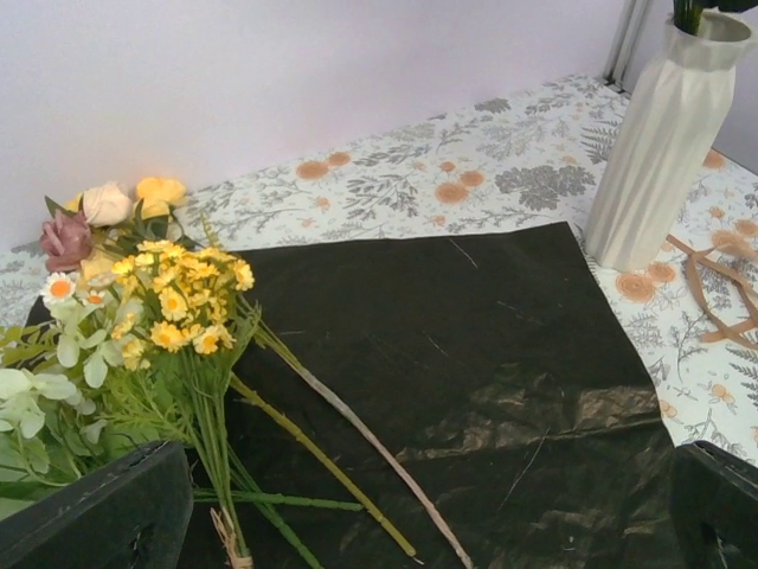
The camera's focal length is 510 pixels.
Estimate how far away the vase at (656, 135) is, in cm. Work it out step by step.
Real size ≈ 7.5 cm
Edge pixels: (624, 120), (703, 158)
Size in the image = √((703 - 624)² + (158 - 120)²) = 88 px
Depth = focal length × real size / size in the image = 510 × 7.5 / 88 = 43.5 cm
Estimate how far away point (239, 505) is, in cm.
37.1
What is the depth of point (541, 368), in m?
0.452
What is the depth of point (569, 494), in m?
0.383
